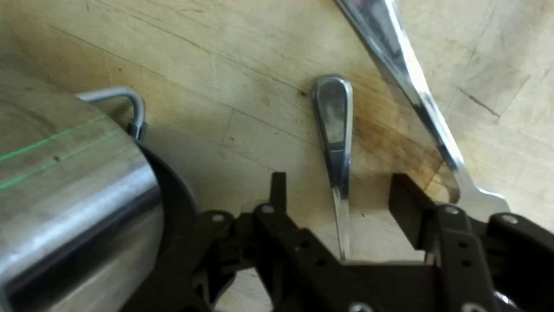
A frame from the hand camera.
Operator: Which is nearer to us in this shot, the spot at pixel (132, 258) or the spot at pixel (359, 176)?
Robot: the spot at pixel (132, 258)
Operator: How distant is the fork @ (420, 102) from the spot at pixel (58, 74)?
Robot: about 8 in
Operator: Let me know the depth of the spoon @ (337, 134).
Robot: about 6 in
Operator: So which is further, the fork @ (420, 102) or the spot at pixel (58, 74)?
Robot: the spot at pixel (58, 74)
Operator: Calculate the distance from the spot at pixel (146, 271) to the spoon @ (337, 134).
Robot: about 4 in
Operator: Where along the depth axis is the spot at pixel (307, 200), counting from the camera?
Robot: about 7 in
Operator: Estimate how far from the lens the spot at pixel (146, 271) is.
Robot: about 5 in
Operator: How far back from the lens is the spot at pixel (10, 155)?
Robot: about 3 in
